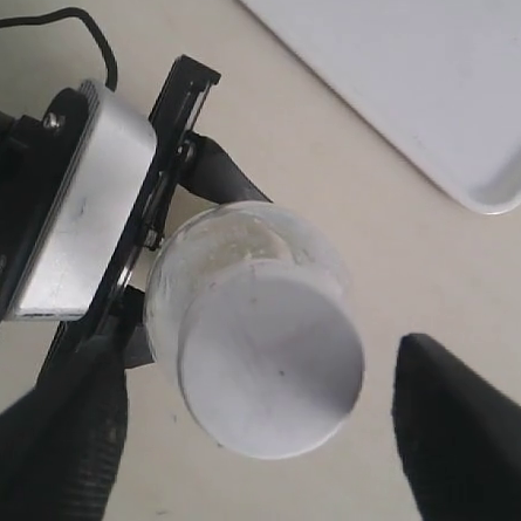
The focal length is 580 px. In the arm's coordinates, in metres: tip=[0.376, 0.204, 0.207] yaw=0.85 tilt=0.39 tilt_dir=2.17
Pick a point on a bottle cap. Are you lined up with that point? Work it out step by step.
Bottle cap: at (269, 363)
Where the gripper would land: (260, 373)
Gap right in the image ~ 0.002 m
Gap up in the image ~ 0.003 m
Image right, in the arm's axes = (cos(yaw), sin(yaw)) = (cos(0.85), sin(0.85)) = (0.660, 0.751)
Image up, in the arm's axes = (-sin(yaw), cos(yaw)) = (-0.751, 0.660)
Move = gap right * image right + gap up * image up = 0.002 * (0.660, 0.751) + 0.003 * (-0.751, 0.660) = (-0.001, 0.003) m
New position = tip + move = (0.376, 0.204) + (-0.001, 0.003) = (0.375, 0.207) m
Length of the move = sqrt((-0.001)**2 + 0.003**2) = 0.003 m
Lined up (within 0.02 m)? 0.003 < 0.02, so yes
